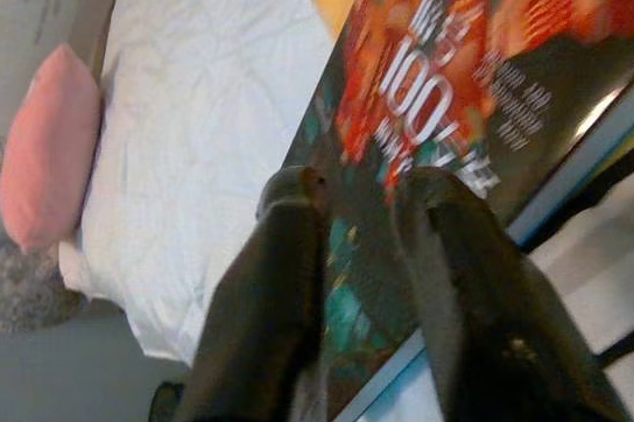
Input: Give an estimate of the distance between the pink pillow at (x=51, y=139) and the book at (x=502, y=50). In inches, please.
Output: 35.7 in.
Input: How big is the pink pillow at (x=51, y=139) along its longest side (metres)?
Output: 0.375 m.
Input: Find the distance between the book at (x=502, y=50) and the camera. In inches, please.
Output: 5.2 in.
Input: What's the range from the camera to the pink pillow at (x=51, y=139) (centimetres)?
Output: 84.6 cm.
